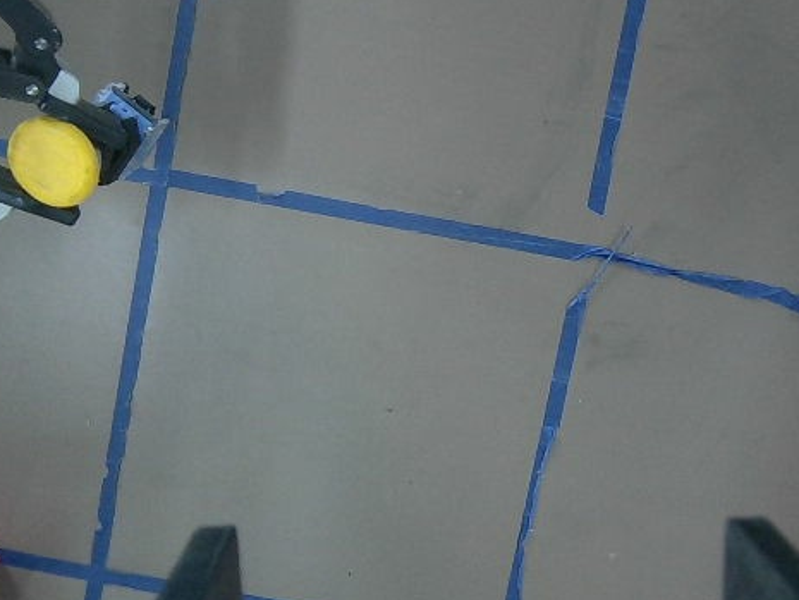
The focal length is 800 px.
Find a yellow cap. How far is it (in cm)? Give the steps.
Location: (54, 157)
Endpoints: (24, 189), (82, 132)
Apparent size = √((82 − 24)² + (189 − 132)²) = 81 px
Actual size ≈ 3.3 cm
Distance = focal length × actual size ÷ apparent size = 800 × 3.3 ÷ 81 = 32.6 cm
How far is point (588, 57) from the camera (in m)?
0.439
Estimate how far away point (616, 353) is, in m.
0.448
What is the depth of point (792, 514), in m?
0.452
